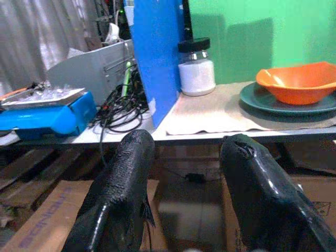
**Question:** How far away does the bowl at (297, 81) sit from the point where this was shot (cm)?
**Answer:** Approximately 54.1 cm.

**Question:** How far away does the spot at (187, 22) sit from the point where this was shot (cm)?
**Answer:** Approximately 68.2 cm.

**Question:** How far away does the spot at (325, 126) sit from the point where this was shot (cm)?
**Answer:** Approximately 39.1 cm.

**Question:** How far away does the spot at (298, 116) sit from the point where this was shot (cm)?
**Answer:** Approximately 43.2 cm.

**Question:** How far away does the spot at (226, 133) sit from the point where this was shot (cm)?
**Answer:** Approximately 42.8 cm.

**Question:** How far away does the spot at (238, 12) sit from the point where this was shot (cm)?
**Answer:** Approximately 61.2 cm.

